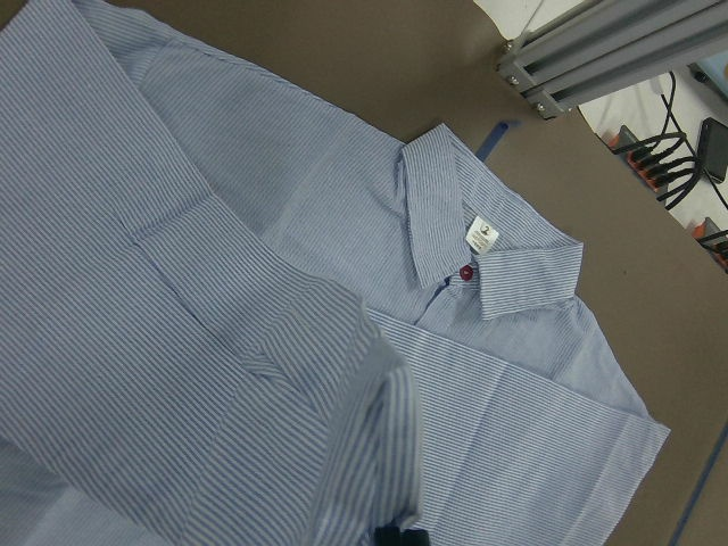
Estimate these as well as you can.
The surface at (642, 328) appears at a camera distance of 50.2 centimeters.
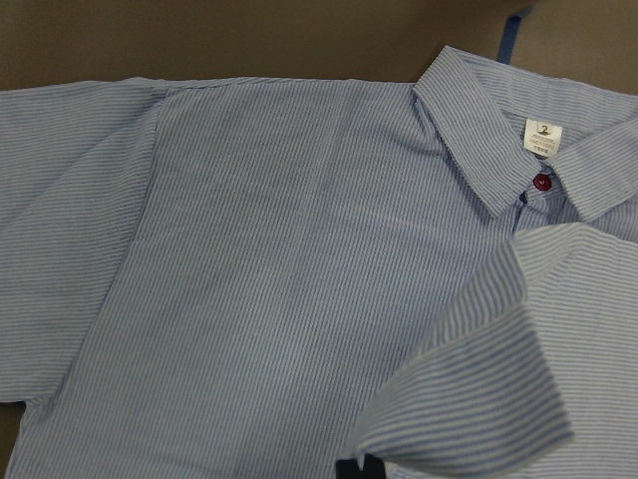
The surface at (207, 132) appears at a camera distance of 31.9 centimeters.
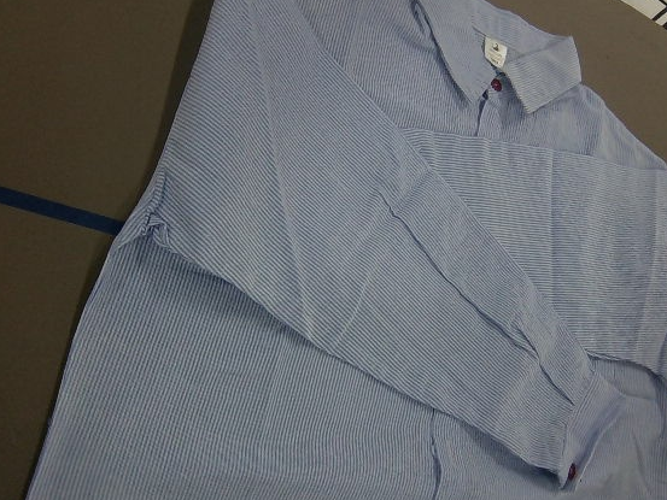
The surface at (405, 34) appears at a camera distance of 48.5 centimeters.
